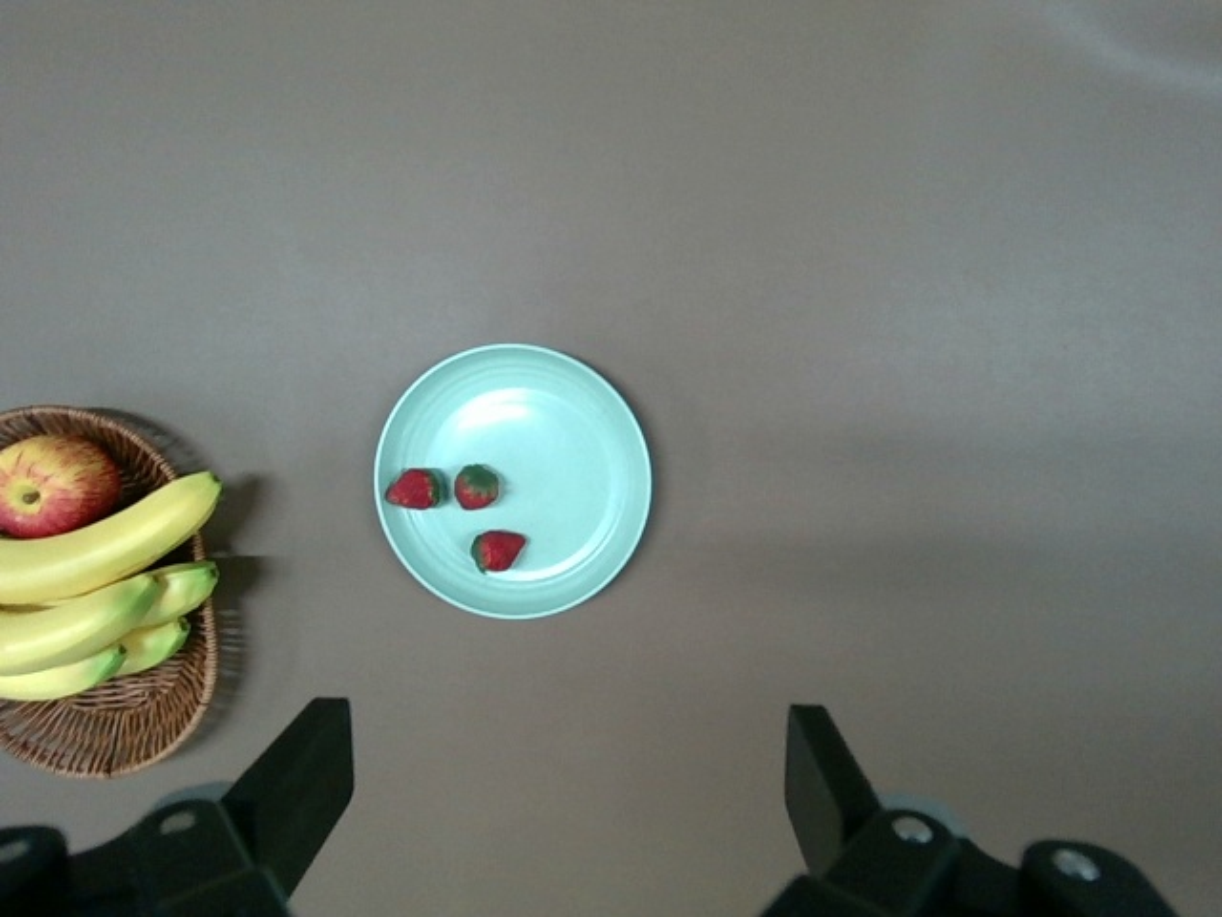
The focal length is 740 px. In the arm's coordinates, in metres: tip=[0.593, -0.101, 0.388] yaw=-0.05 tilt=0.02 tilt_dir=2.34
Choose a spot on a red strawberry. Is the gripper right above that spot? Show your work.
Red strawberry: at (493, 549)
Going straight down, the gripper lands at: (612, 512)
Offset right in the picture: about -0.085 m
Offset up in the picture: about -0.022 m
Picture right, in the arm's axes = (cos(yaw), sin(yaw)) = (cos(-0.05), sin(-0.05)) = (0.999, -0.050)
Picture up, in the arm's axes = (-sin(yaw), cos(yaw)) = (0.050, 0.999)
Move = offset right * picture right + offset up * picture up = -0.085 * (0.999, -0.050) + (-0.022) * (0.050, 0.999) = (-0.086, -0.018) m
New position = tip + move = (0.593, -0.101) + (-0.086, -0.018) = (0.507, -0.119) m
Distance to move = sqrt((-0.086)^2 + (-0.018)^2) = 0.088 m
Lined up (within 0.02 m)? 0.088 >= 0.02, so no
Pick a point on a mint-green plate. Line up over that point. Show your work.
Mint-green plate: at (527, 411)
Going straight down, the gripper lands at: (612, 512)
Offset right in the picture: about -0.061 m
Offset up in the picture: about 0.075 m
Picture right, in the arm's axes = (cos(yaw), sin(yaw)) = (cos(-0.05), sin(-0.05)) = (0.999, -0.050)
Picture up, in the arm's axes = (-sin(yaw), cos(yaw)) = (0.050, 0.999)
Move = offset right * picture right + offset up * picture up = -0.061 * (0.999, -0.050) + 0.075 * (0.050, 0.999) = (-0.057, 0.078) m
New position = tip + move = (0.593, -0.101) + (-0.057, 0.078) = (0.536, -0.023) m
Distance to move = sqrt((-0.057)^2 + 0.078^2) = 0.097 m
Lined up to begin with (within 0.02 m)? 0.097 >= 0.02, so no
